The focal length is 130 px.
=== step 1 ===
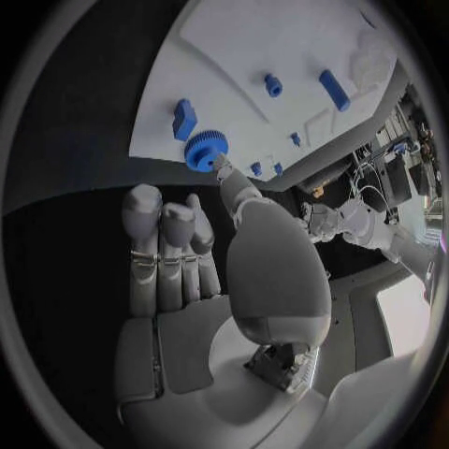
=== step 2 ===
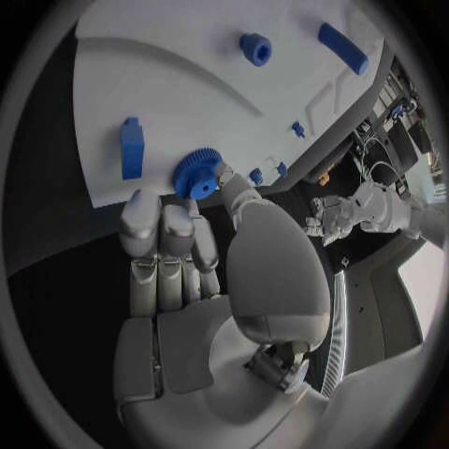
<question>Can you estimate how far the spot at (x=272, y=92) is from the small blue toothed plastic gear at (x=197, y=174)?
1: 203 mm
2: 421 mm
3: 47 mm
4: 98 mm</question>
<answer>4</answer>
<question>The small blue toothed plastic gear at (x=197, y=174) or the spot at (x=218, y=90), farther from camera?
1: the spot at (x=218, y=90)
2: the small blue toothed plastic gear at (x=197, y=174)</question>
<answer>2</answer>
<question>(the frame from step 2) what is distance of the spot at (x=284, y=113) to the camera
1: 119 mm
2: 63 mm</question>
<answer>1</answer>
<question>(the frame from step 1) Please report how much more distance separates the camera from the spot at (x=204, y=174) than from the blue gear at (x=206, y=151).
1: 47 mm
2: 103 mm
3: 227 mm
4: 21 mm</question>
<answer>2</answer>
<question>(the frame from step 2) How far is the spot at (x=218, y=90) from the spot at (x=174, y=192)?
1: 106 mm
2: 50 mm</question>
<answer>1</answer>
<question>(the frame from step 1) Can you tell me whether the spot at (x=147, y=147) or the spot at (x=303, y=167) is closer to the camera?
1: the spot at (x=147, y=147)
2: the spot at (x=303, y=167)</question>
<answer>1</answer>
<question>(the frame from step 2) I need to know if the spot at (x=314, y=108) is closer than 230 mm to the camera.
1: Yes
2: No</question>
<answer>1</answer>
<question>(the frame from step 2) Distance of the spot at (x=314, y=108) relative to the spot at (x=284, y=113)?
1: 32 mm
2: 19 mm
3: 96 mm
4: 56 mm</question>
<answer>4</answer>
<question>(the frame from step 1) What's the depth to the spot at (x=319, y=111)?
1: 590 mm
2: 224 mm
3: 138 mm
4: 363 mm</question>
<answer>3</answer>
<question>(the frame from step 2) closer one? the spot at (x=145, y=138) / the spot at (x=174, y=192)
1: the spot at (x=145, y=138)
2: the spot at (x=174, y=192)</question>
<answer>1</answer>
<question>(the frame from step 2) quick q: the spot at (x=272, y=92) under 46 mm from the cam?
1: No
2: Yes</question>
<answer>1</answer>
